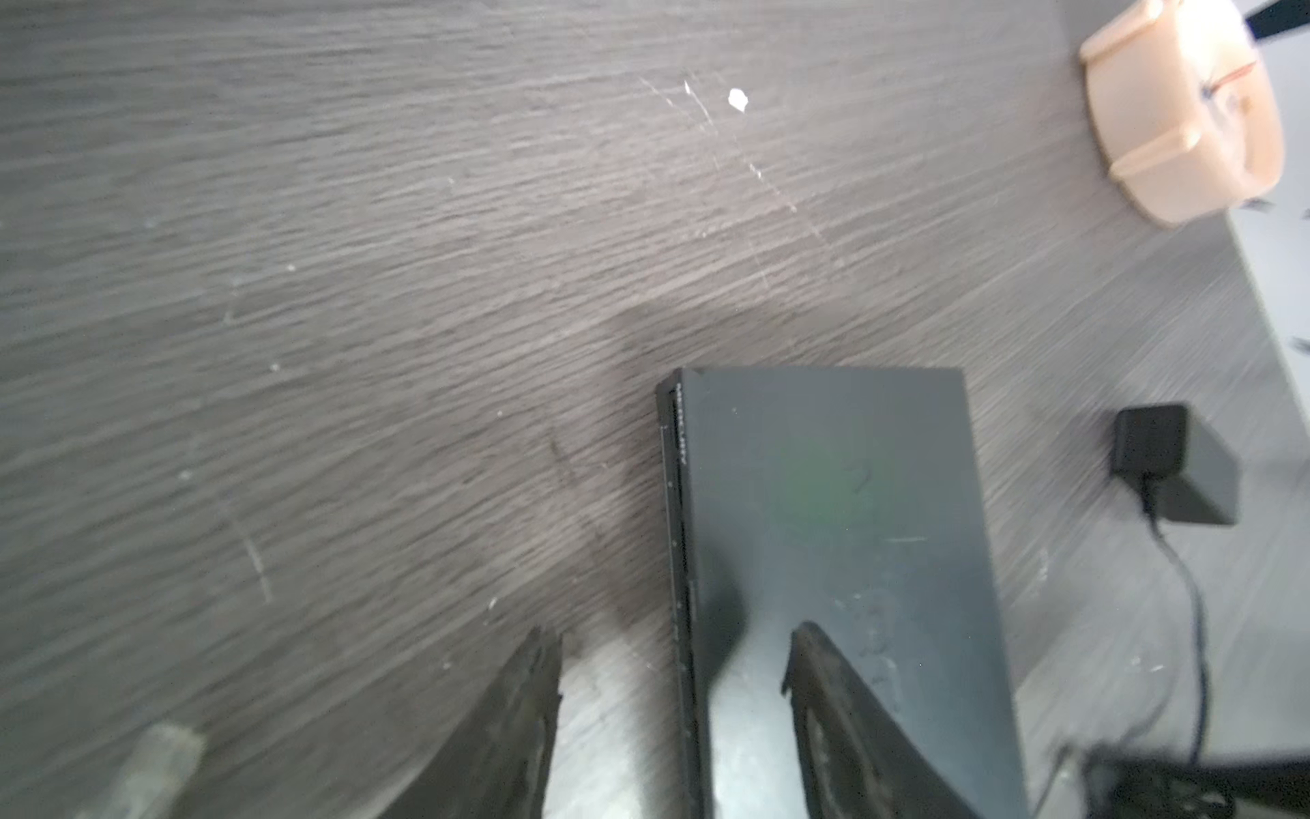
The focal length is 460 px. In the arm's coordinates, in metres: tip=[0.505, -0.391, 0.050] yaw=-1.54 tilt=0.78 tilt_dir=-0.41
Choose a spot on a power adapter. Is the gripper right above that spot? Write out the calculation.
Power adapter: pixel (1171, 458)
Where the gripper would land: (624, 624)
Error right in the image: about 0.248 m
Error up in the image: about 0.046 m
Image right, in the arm's axes = (cos(yaw), sin(yaw)) = (cos(-1.54), sin(-1.54)) = (0.031, -1.000)
Image up, in the arm's axes = (-sin(yaw), cos(yaw)) = (1.000, 0.031)
Move = error right * image right + error up * image up = 0.248 * (0.031, -1.000) + 0.046 * (1.000, 0.031) = (0.054, -0.247) m
New position = tip + move = (0.505, -0.391) + (0.054, -0.247) = (0.559, -0.638) m
Length of the move = sqrt(0.054^2 + (-0.247)^2) = 0.253 m
Lined up (within 0.02 m)? 0.253 >= 0.02, so no
